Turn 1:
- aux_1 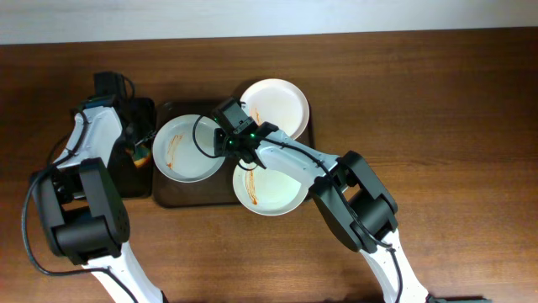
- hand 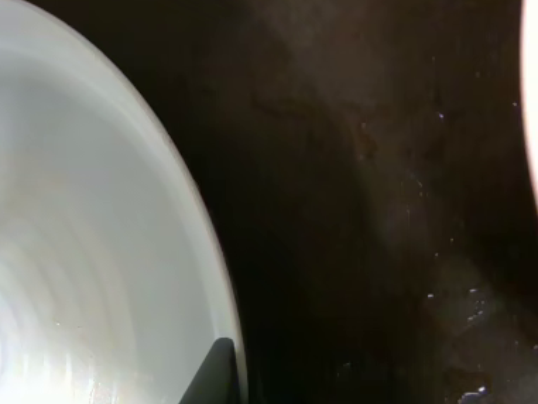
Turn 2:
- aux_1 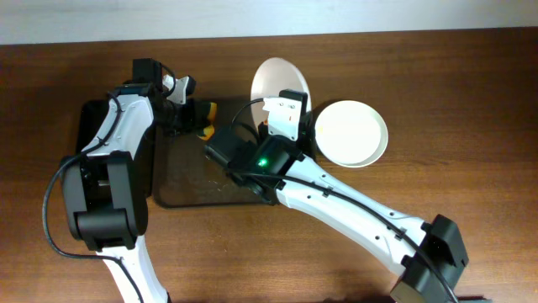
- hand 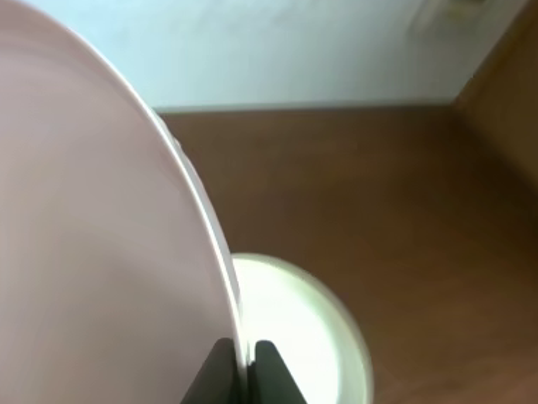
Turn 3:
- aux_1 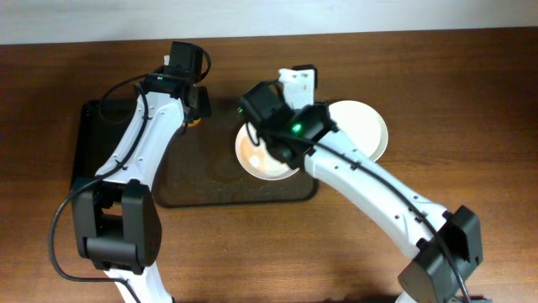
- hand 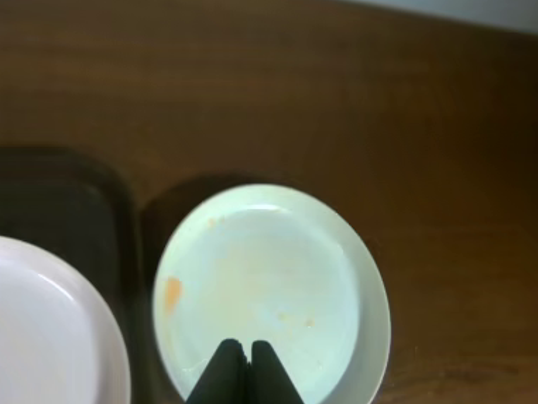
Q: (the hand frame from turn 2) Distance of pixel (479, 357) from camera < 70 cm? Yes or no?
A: Yes.
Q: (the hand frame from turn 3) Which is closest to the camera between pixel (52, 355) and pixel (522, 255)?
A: Pixel (52, 355).
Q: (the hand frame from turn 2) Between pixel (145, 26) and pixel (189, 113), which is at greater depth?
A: Pixel (189, 113).
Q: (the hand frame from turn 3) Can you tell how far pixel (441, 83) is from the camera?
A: Roughly 54 cm.
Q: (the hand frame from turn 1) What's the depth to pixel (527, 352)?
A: Roughly 8 cm.
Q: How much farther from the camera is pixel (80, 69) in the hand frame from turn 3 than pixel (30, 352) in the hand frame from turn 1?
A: 24 cm.
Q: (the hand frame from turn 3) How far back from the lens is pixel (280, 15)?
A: Roughly 48 cm.
